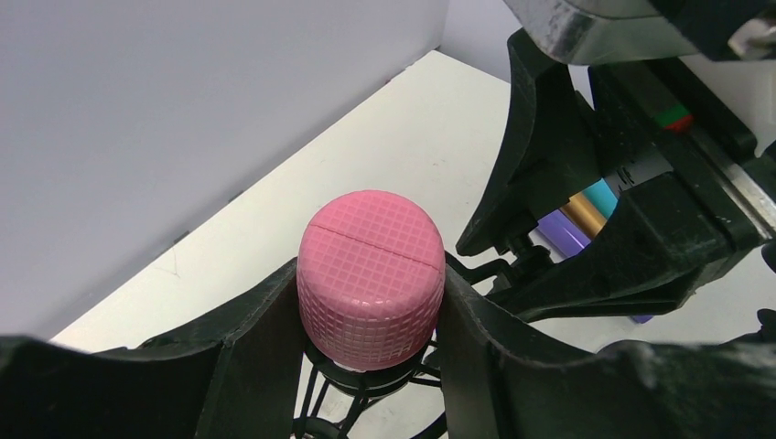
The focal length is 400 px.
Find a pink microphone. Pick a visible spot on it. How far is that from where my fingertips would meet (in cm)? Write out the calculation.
Where the fingertips would meet: pixel (372, 269), depth ≈ 14.9 cm
Pink microphone: pixel (371, 247), depth ≈ 10.4 cm
Ahead = object depth - fingertip depth = 10.4 - 14.9 = -4.5 cm
Right of the fingertips ≈ 0.1 cm
Down from the fingertips ≈ -1.1 cm
Straight-line distance = √(ahead² + right² + down²) = √((-4.5)² + 0.1² + (-1.1)²) = 4.6 cm
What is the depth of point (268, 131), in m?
0.516
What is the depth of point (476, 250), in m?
0.206
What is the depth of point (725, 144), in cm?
9.0
